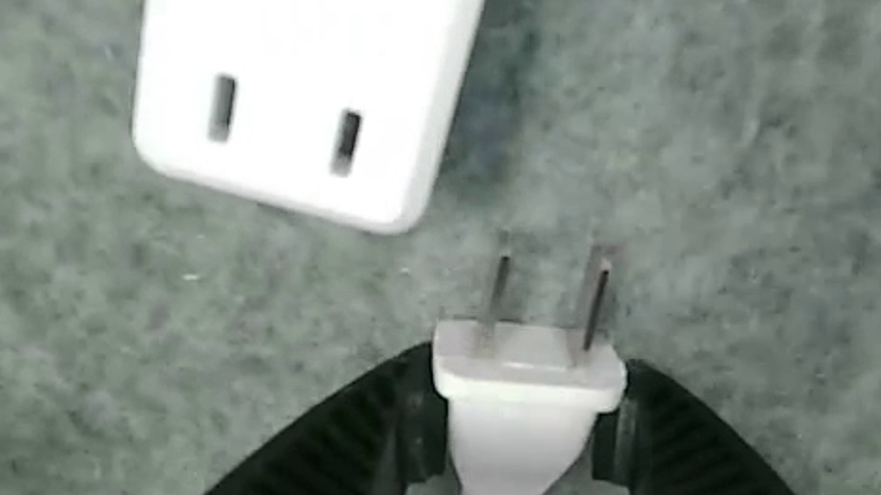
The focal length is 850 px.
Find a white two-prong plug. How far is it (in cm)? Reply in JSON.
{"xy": [526, 390], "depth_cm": 10.5}
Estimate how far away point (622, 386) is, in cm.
10.8
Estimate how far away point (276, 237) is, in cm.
10.7
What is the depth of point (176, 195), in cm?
10.5
